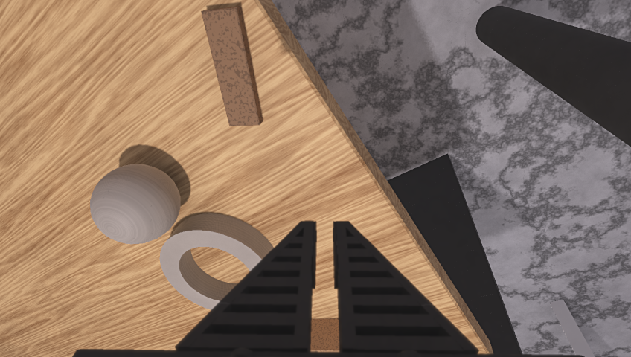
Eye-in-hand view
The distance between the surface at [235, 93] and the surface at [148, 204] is 10.7 cm.
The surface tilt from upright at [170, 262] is 90 degrees.
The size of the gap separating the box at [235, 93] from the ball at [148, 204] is 7.3 cm.
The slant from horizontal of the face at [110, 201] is 38 degrees.
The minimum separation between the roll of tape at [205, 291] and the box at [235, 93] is 9.8 cm.
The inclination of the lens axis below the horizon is 57 degrees.
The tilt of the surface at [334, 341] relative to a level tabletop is 90 degrees.
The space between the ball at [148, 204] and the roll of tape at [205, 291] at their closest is 1.1 cm.
